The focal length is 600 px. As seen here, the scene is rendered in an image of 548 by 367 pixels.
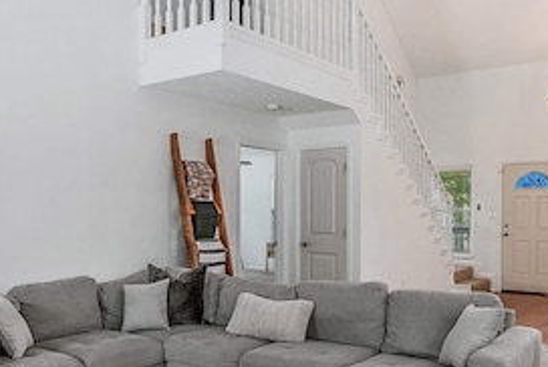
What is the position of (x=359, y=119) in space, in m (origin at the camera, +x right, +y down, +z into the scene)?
(0.89, -0.66, 6.40)

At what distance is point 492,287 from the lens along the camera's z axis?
938 cm

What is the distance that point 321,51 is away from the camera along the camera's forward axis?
5818 mm

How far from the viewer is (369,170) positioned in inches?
256

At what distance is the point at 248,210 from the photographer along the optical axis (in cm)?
833

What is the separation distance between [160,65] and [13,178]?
5.12 ft

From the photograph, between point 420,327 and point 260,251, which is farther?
point 260,251

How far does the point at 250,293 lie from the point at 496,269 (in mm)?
6257

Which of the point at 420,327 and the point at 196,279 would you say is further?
the point at 196,279

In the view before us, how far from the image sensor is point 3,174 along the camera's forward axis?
418 centimetres

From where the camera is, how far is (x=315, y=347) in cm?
383

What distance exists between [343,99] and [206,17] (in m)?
1.90

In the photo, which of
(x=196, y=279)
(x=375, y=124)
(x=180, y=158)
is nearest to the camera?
(x=196, y=279)

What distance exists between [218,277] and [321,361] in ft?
4.71

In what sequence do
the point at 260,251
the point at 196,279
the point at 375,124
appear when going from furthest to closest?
the point at 260,251
the point at 375,124
the point at 196,279

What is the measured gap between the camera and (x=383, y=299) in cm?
394

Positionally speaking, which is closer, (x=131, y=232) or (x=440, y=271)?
(x=131, y=232)

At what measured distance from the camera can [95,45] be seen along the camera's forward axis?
4836 millimetres

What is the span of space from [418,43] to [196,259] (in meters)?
5.78

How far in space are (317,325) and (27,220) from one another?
2.26 meters

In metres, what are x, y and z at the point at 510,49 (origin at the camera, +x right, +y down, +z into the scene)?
(3.48, -1.97, 9.15)

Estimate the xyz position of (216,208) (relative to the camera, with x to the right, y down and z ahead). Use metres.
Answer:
(-0.57, 0.25, 5.81)

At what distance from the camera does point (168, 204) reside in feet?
18.2
